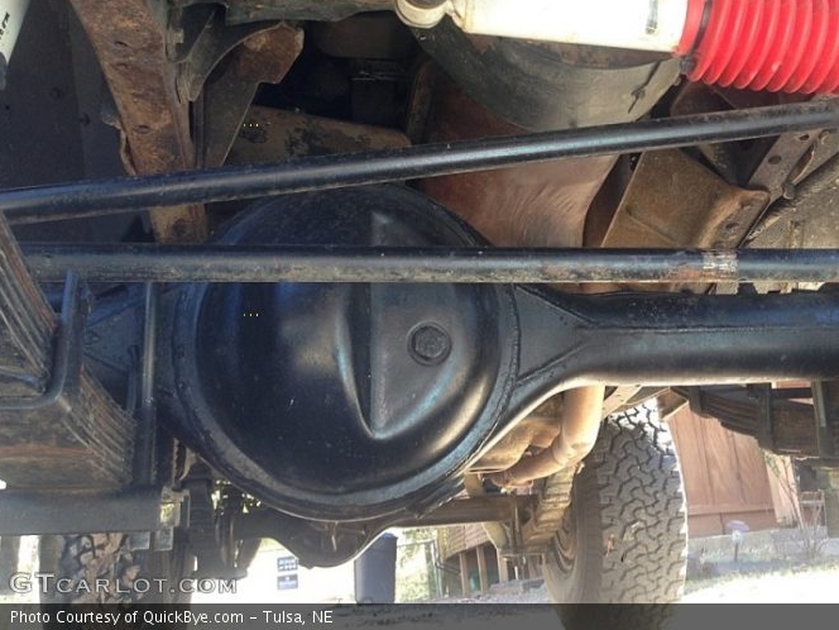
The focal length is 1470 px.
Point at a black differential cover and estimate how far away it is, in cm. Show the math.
Position in the image: (345, 364)
Opposite edges: (186, 410), (514, 316)
Size in pixels = √((514 − 186)² + (410 − 316)²) = 341 px
Physical size ≈ 33.4 cm
Depth = focal length × physical size ÷ size in pixels = 1470 × 33.4 ÷ 341 = 144.0 cm
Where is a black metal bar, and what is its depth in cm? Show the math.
Position in the image: (147, 391)
Opposite edges: (144, 485), (152, 282)
Size in pixels = √((152 − 144)² + (485 − 282)²) = 203 px
Physical size ≈ 18.7 cm
Depth = focal length × physical size ÷ size in pixels = 1470 × 18.7 ÷ 203 = 135.4 cm
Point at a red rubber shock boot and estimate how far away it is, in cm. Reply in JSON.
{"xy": [833, 34], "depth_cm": 117.2}
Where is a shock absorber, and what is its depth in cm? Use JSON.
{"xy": [734, 25], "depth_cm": 115.2}
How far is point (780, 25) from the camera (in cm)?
116.1
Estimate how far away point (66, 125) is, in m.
1.546
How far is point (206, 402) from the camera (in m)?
1.417
